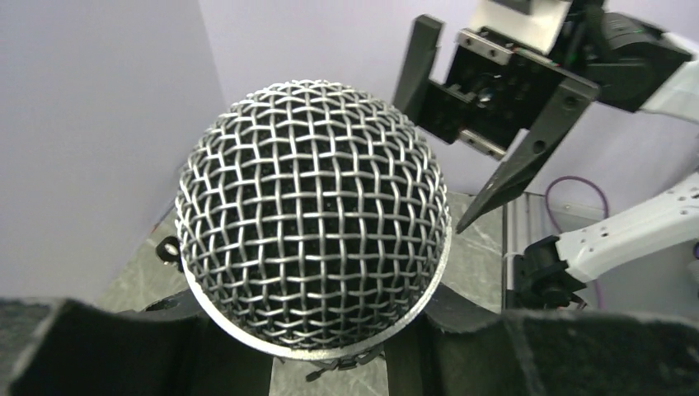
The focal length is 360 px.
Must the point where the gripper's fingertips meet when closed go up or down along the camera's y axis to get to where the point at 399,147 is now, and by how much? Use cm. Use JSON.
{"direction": "up", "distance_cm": 2.8}

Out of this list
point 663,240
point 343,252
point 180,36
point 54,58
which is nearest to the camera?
point 343,252

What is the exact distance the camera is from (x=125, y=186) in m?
0.675

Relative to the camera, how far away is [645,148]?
0.670m

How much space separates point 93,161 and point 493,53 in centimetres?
63.4

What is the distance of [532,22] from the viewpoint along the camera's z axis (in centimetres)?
23.8

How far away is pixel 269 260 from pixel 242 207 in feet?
0.037

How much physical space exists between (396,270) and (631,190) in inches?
35.08

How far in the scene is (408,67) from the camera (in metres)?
0.276

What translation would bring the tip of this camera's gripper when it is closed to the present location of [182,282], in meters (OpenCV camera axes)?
(-0.305, 0.137, 0.515)

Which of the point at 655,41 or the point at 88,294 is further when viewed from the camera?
the point at 88,294

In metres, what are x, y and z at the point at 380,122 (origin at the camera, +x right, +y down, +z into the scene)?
(0.007, -0.016, 0.075)

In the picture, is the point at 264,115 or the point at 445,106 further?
the point at 445,106

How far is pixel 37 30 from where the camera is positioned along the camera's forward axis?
47.1 cm

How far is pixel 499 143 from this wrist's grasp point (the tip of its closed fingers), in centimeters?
21.1

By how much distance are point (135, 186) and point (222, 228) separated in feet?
2.441

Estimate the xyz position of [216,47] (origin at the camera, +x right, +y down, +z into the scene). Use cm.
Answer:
(-29.5, -34.1, 78.9)

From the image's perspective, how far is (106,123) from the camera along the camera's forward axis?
1.968 ft

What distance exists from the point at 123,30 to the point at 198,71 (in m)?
0.200

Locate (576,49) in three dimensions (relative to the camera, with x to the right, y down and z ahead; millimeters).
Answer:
(177, -118, 274)

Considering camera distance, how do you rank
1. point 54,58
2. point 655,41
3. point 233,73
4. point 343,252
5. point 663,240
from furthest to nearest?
point 233,73 → point 54,58 → point 663,240 → point 655,41 → point 343,252

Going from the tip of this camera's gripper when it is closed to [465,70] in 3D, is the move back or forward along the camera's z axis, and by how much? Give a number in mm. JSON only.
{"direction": "forward", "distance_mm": 131}

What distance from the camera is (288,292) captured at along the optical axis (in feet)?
0.218

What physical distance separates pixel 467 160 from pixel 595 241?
356mm

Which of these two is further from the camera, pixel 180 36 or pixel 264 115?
pixel 180 36

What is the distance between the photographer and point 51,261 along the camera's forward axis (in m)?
0.560

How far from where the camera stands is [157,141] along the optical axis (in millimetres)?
727
